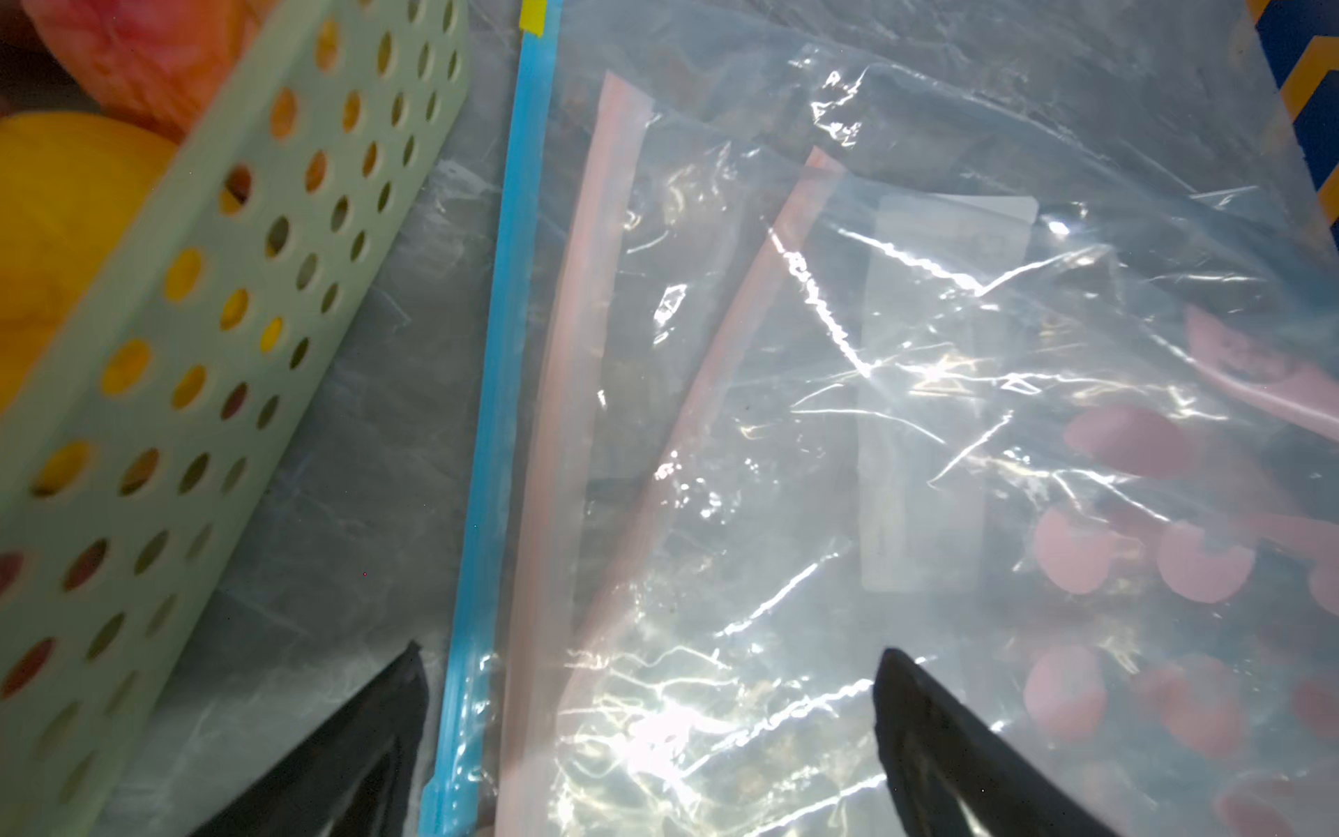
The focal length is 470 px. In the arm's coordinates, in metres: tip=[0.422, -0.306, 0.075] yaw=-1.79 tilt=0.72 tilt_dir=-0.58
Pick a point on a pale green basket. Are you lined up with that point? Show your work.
Pale green basket: at (118, 550)
Going straight down, the gripper lands at: (605, 619)
Error right in the picture: about -0.093 m
Error up in the picture: about 0.025 m
Picture right, in the arm's axes = (cos(yaw), sin(yaw)) = (cos(-1.79), sin(-1.79)) = (-0.217, -0.976)
Picture up, in the arm's axes = (-sin(yaw), cos(yaw)) = (0.976, -0.217)
Move = error right * picture right + error up * picture up = -0.093 * (-0.217, -0.976) + 0.025 * (0.976, -0.217) = (0.045, 0.085) m
Target = tip + move = (0.422, -0.306) + (0.045, 0.085) = (0.467, -0.221) m
Length of the move = sqrt(0.045^2 + 0.085^2) = 0.096 m
Lined up (within 0.02 m)? 0.096 >= 0.02, so no
